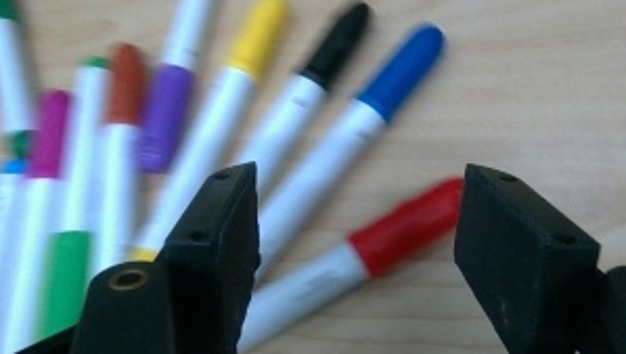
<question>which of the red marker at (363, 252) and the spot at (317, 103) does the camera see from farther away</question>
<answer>the spot at (317, 103)</answer>
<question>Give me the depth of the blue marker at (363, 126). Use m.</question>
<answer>0.169m</answer>
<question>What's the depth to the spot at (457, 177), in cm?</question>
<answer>15.8cm</answer>
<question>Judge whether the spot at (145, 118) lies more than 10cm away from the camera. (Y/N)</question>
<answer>Y</answer>
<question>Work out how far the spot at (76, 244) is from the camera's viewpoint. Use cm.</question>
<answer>16.8cm</answer>
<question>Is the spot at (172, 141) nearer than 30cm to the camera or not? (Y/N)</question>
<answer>Y</answer>
